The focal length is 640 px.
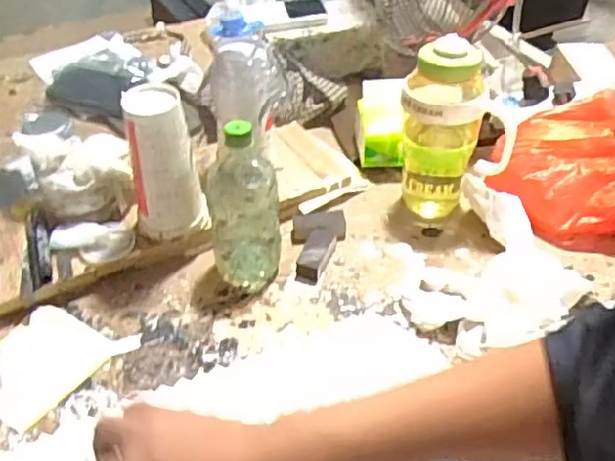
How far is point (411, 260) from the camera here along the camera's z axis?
777mm

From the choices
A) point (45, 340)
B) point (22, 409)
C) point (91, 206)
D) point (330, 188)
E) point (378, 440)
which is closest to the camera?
point (378, 440)

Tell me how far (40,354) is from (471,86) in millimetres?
569

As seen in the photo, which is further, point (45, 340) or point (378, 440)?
point (45, 340)

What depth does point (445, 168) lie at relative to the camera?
0.811m

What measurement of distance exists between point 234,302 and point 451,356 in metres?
0.250

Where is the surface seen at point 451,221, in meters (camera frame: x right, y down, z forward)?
(0.190, -0.012, 0.840)

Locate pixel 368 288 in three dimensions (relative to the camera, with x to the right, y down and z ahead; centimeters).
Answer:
(7.1, 6.8, 74.5)

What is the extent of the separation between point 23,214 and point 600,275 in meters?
0.695

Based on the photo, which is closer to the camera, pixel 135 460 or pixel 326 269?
pixel 135 460

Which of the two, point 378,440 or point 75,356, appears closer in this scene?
point 378,440

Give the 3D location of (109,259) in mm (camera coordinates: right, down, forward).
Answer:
(-231, 34, 741)

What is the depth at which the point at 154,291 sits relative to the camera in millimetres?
747

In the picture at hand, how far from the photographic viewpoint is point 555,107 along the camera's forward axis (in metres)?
0.862

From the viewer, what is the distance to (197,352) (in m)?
0.679

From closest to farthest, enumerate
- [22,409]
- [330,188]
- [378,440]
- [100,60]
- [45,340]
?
[378,440] < [22,409] < [45,340] < [330,188] < [100,60]

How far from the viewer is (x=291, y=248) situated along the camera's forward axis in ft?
2.627

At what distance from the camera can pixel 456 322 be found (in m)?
0.678

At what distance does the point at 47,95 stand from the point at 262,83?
0.412m

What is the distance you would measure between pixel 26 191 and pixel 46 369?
255 mm

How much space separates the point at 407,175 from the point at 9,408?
53.7 cm

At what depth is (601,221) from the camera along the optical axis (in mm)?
763

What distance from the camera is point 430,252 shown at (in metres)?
0.791
